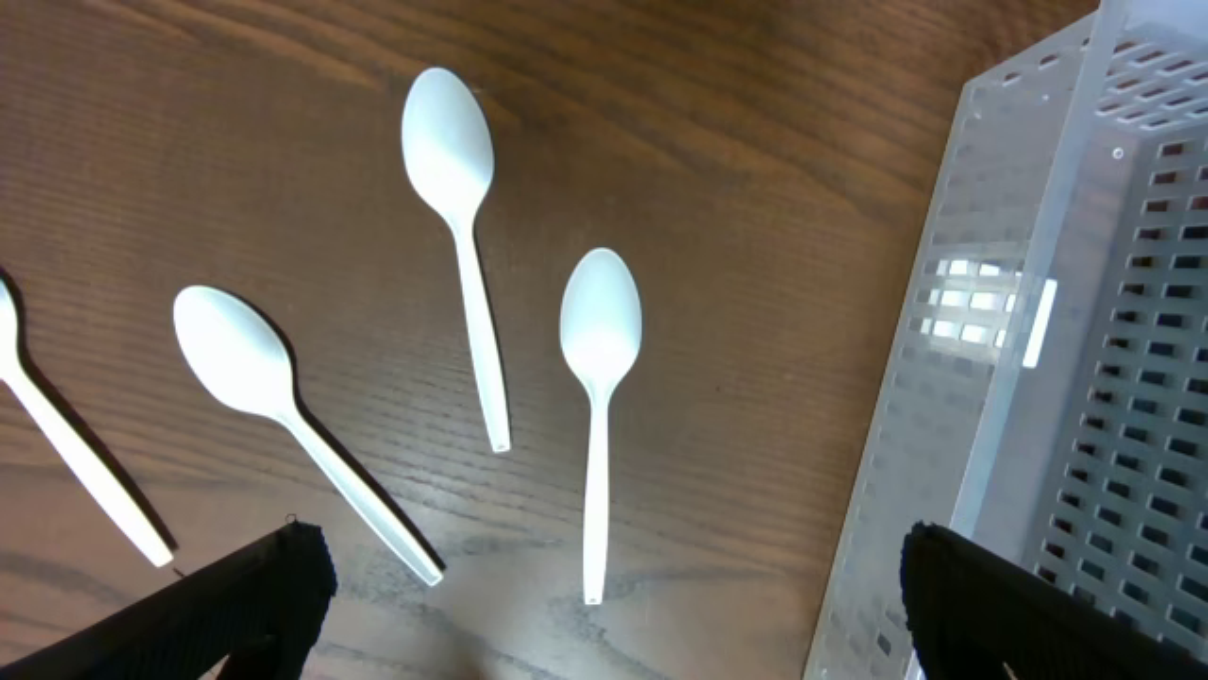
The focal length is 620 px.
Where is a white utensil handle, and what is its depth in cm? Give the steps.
Pixel: (82, 459)
Endpoints: (12, 376), (167, 562)
Apparent size = sqrt((167 - 12)^2 + (562 - 376)^2) = 242 px
Actual size ≈ 10.0 cm
Depth = focal length * actual size / apparent size = 620 * 10.0 / 242 = 25.6 cm
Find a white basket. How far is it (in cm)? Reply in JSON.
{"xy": [1046, 456], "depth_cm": 31.7}
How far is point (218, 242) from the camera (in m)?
0.258
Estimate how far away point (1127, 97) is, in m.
0.272
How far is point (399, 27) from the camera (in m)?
0.257
